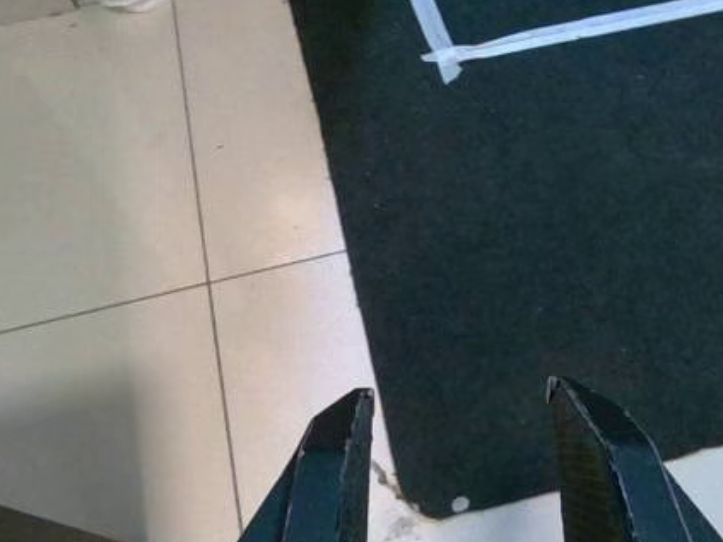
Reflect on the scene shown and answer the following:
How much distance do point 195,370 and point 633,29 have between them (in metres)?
0.741

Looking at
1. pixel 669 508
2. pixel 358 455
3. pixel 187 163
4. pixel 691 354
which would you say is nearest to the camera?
pixel 669 508

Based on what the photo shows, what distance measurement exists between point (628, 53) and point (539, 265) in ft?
1.183

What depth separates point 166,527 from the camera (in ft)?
2.317

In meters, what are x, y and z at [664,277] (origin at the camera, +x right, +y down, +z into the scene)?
(0.345, 0.008, 0.778)

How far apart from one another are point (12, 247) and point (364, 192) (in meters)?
0.443

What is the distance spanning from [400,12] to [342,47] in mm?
103

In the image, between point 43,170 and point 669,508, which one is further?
point 43,170

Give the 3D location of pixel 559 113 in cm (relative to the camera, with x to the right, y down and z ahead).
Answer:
(25.8, -20.3, 91.3)

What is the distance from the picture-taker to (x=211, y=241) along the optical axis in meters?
0.874

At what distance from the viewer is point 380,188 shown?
884 mm

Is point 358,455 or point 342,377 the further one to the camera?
point 342,377

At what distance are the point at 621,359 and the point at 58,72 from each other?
0.854 meters

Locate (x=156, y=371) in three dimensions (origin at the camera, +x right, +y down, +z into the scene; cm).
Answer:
(-23.0, 11.5, 79.8)

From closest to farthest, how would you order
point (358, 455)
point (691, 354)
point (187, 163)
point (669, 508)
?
point (669, 508), point (358, 455), point (691, 354), point (187, 163)

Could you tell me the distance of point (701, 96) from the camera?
0.904 meters

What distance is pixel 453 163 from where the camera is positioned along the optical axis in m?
0.891

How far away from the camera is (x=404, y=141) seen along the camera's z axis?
91.7 centimetres

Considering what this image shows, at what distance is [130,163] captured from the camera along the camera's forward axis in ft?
3.103

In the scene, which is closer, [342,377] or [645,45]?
[342,377]

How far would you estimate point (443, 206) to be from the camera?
0.860 metres

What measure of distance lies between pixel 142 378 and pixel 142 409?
0.037 metres

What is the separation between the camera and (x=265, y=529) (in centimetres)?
7.7
